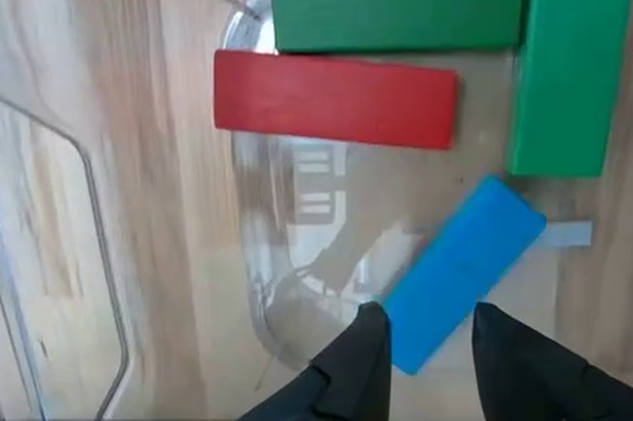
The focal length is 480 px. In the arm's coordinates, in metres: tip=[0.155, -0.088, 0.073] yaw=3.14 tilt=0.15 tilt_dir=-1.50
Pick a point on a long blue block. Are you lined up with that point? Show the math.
Long blue block: pixel (494, 226)
Going straight down, the gripper lands at: (418, 268)
Gap right in the picture ~ 0.025 m
Gap up in the picture ~ 0.015 m
Picture right, in the arm's axes = (cos(yaw), sin(yaw)) = (cos(3.14), sin(3.14)) = (-1.000, 0.002)
Picture up, in the arm's axes = (-sin(yaw), cos(yaw)) = (-0.002, -1.000)
Move = gap right * picture right + gap up * picture up = 0.025 * (-1.000, 0.002) + 0.015 * (-0.002, -1.000) = (-0.025, -0.015) m
Goal = tip + move = (0.155, -0.088) + (-0.025, -0.015) = (0.130, -0.103) m
Distance to move = sqrt((-0.025)**2 + (-0.015)**2) = 0.029 m
Lined up (within 0.02 m)? 0.029 >= 0.02, so no
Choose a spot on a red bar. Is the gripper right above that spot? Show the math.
Red bar: pixel (344, 100)
Going straight down, the gripper lands at: (418, 268)
Gap right in the picture ~ -0.024 m
Gap up in the picture ~ 0.056 m
Picture right, in the arm's axes = (cos(yaw), sin(yaw)) = (cos(3.14), sin(3.14)) = (-1.000, 0.002)
Picture up, in the arm's axes = (-sin(yaw), cos(yaw)) = (-0.002, -1.000)
Move = gap right * picture right + gap up * picture up = -0.024 * (-1.000, 0.002) + 0.056 * (-0.002, -1.000) = (0.024, -0.056) m
Goal = tip + move = (0.155, -0.088) + (0.024, -0.056) = (0.179, -0.144) m
Distance to move = sqrt(0.024**2 + (-0.056)**2) = 0.061 m
Lined up (within 0.02 m)? 0.061 >= 0.02, so no
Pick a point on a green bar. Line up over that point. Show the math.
Green bar: pixel (579, 6)
Going straight down, the gripper lands at: (418, 268)
Gap right in the picture ~ 0.046 m
Gap up in the picture ~ 0.082 m
Picture right, in the arm's axes = (cos(yaw), sin(yaw)) = (cos(3.14), sin(3.14)) = (-1.000, 0.002)
Picture up, in the arm's axes = (-sin(yaw), cos(yaw)) = (-0.002, -1.000)
Move = gap right * picture right + gap up * picture up = 0.046 * (-1.000, 0.002) + 0.082 * (-0.002, -1.000) = (-0.046, -0.082) m
Goal = tip + move = (0.155, -0.088) + (-0.046, -0.082) = (0.109, -0.170) m
Distance to move = sqrt((-0.046)**2 + (-0.082)**2) = 0.094 m
Already lined up (within 0.02 m)? 0.094 >= 0.02, so no
